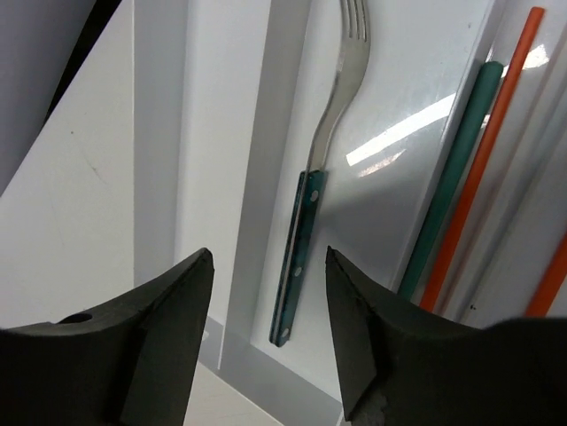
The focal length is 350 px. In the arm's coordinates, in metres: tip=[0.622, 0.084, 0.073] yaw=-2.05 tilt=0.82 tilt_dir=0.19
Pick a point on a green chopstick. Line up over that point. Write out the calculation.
Green chopstick: pixel (452, 178)
Going straight down, the gripper lands at: (321, 229)
Gap right in the image: about 0.063 m
Gap up in the image: about 0.034 m
Image right, in the arm's axes = (cos(yaw), sin(yaw)) = (cos(-2.05), sin(-2.05)) = (-0.461, -0.887)
Image up, in the arm's axes = (-sin(yaw), cos(yaw)) = (0.887, -0.461)
Move = gap right * image right + gap up * image up = 0.063 * (-0.461, -0.887) + 0.034 * (0.887, -0.461) = (0.001, -0.072) m
Goal = tip + move = (0.622, 0.084) + (0.001, -0.072) = (0.623, 0.012) m
Distance to move = sqrt(0.001^2 + (-0.072)^2) = 0.072 m
Lined up before the move (within 0.02 m)? 0.072 >= 0.02, so no
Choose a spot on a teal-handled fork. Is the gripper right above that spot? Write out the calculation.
Teal-handled fork: pixel (306, 225)
Going straight down, the gripper lands at: (321, 229)
Gap right in the image: about -0.005 m
Gap up in the image: about 0.002 m
Image right, in the arm's axes = (cos(yaw), sin(yaw)) = (cos(-2.05), sin(-2.05)) = (-0.461, -0.887)
Image up, in the arm's axes = (-sin(yaw), cos(yaw)) = (0.887, -0.461)
Move = gap right * image right + gap up * image up = -0.005 * (-0.461, -0.887) + 0.002 * (0.887, -0.461) = (0.004, 0.004) m
Goal = tip + move = (0.622, 0.084) + (0.004, 0.004) = (0.626, 0.088) m
Distance to move = sqrt(0.004^2 + 0.004^2) = 0.006 m
Lined up (within 0.02 m)? 0.006 < 0.02, so yes
